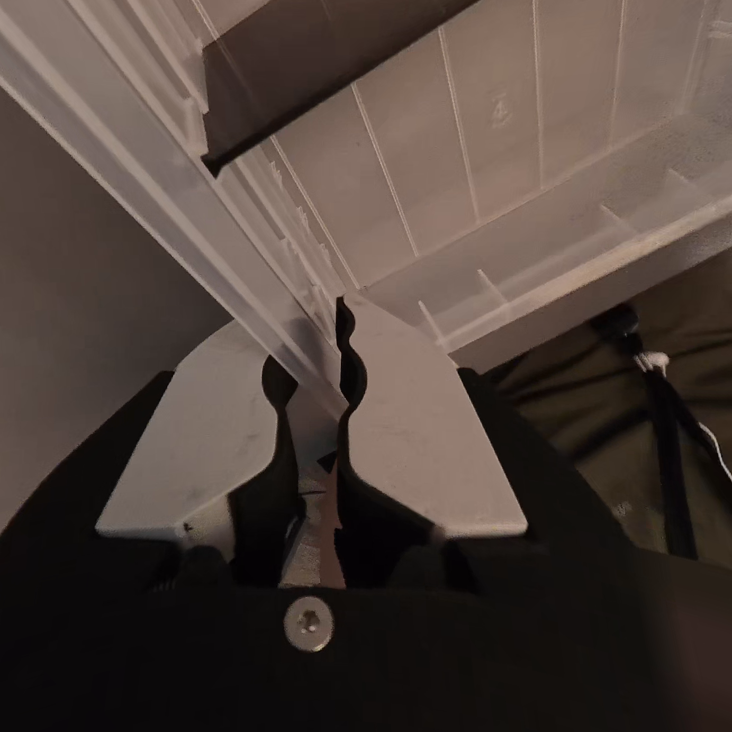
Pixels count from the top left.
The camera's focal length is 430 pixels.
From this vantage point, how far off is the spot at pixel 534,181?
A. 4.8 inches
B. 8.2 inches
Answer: B. 8.2 inches
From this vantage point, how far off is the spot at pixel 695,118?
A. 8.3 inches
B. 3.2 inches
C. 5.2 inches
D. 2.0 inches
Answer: A. 8.3 inches
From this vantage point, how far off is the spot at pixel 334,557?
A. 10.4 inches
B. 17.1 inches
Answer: B. 17.1 inches
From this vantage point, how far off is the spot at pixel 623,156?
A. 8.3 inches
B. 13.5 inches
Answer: A. 8.3 inches
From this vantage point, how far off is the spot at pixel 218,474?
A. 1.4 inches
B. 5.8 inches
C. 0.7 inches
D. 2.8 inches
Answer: D. 2.8 inches
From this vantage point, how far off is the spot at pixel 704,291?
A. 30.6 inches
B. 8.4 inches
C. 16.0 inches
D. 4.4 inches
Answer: C. 16.0 inches
